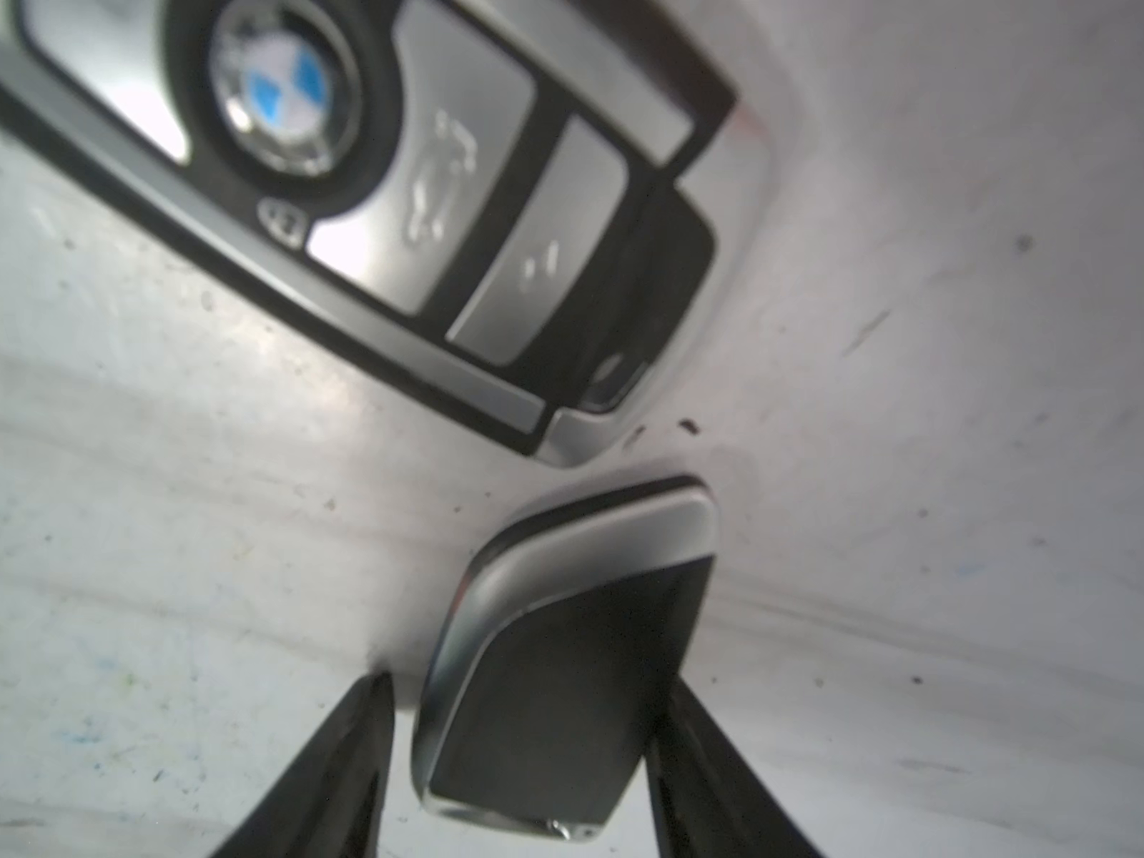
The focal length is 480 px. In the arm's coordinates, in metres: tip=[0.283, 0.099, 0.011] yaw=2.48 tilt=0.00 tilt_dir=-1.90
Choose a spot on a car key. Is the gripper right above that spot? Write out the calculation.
Car key: at (555, 670)
Where the gripper would land: (515, 703)
Error right in the image ~ 0.007 m
Error up in the image ~ 0.022 m
Image right, in the arm's axes = (cos(yaw), sin(yaw)) = (cos(2.48), sin(2.48)) = (-0.789, 0.614)
Image up, in the arm's axes = (-sin(yaw), cos(yaw)) = (-0.614, -0.789)
Move = error right * image right + error up * image up = 0.007 * (-0.789, 0.614) + 0.022 * (-0.614, -0.789) = (-0.019, -0.013) m
Target = tip + move = (0.283, 0.099) + (-0.019, -0.013) = (0.264, 0.086) m
Length of the move = sqrt((-0.019)**2 + (-0.013)**2) = 0.023 m
Lined up (within 0.02 m)? 0.023 >= 0.02, so no
